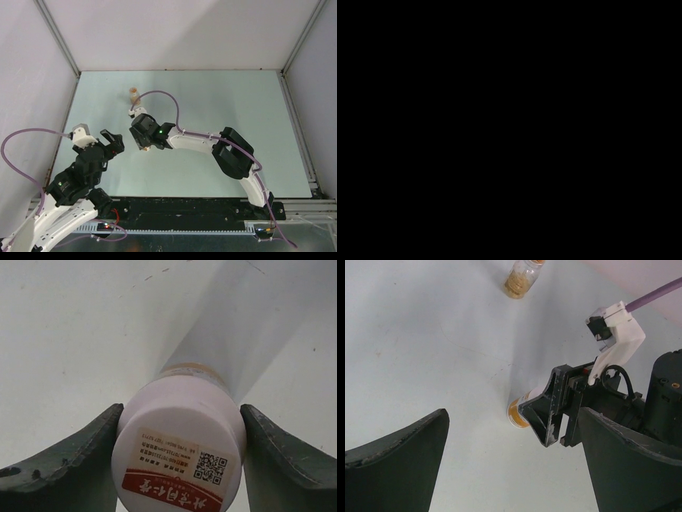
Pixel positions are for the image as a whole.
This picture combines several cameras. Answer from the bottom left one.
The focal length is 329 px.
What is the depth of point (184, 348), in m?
0.20
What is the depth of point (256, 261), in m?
0.19
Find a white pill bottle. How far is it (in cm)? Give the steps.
Location: (178, 475)
Edges: (116, 446), (241, 468)
Span in the image = √((241 - 116)² + (468 - 446)²) = 127 px
Physical span ≈ 3.8 cm
Depth = focal length × physical span / span in the image = 329 × 3.8 / 127 = 9.8 cm
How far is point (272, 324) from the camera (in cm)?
19.2
